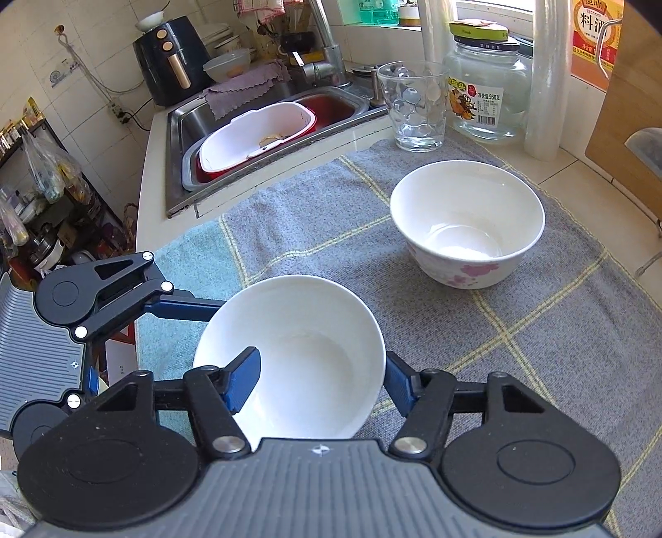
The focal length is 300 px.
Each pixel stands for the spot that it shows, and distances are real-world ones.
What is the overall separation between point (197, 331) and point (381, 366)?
17.6 cm

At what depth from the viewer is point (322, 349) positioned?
0.164 meters

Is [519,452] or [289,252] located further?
[289,252]

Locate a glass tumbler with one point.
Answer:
(418, 103)

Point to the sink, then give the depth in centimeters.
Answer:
(248, 124), 54.3 centimeters

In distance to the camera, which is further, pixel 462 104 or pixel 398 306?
pixel 462 104

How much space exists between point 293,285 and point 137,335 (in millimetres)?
202

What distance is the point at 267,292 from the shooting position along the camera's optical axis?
171 millimetres

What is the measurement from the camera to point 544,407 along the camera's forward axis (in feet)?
0.204

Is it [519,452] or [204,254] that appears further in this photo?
[204,254]

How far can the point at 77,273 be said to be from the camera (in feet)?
0.471

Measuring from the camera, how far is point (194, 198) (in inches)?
14.99

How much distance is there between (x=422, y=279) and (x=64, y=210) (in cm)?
186.7

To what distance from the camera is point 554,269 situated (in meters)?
0.200

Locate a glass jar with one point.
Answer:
(488, 91)

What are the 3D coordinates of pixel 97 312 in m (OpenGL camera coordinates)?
(-0.130, -0.017, -0.146)

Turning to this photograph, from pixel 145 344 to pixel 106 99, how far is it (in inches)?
70.01

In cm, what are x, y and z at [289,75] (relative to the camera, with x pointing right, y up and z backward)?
(-9.5, 64.3, -79.2)

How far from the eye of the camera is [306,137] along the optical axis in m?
0.394

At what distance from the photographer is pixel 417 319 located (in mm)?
210
